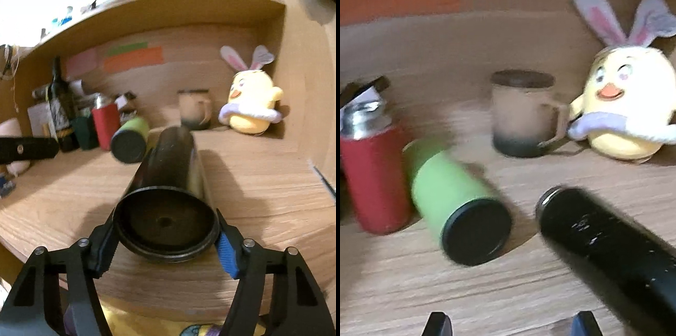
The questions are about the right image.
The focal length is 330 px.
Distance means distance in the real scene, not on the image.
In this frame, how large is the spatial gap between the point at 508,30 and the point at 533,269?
37.0 cm

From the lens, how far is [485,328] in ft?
0.731

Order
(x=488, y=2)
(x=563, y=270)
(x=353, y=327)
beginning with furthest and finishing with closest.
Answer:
1. (x=488, y=2)
2. (x=563, y=270)
3. (x=353, y=327)

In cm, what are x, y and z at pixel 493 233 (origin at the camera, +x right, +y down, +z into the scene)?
(-1.2, 5.7, 28.3)

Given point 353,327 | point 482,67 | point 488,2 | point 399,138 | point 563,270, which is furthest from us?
point 482,67

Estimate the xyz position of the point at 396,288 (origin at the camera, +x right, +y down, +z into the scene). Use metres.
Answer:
(-0.096, 0.100, 0.258)

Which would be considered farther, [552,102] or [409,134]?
[409,134]

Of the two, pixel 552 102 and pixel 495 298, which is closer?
pixel 495 298

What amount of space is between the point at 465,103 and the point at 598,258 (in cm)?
36.9

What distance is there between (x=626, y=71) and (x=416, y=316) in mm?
409

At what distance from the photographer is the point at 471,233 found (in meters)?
0.270

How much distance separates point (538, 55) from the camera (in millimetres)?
522

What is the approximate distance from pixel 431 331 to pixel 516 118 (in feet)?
1.252

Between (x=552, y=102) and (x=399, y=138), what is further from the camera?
(x=552, y=102)

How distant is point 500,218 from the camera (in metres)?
0.280

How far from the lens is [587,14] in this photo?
0.491 meters

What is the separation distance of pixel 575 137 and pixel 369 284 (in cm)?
36.7

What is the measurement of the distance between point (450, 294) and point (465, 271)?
0.104ft

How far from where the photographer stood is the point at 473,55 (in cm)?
49.1

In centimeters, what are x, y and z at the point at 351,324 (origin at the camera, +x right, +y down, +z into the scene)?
(-12.6, 11.7, 21.8)

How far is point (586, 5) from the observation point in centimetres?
48.1

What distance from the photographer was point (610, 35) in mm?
500

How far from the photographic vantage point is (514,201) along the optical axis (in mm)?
389
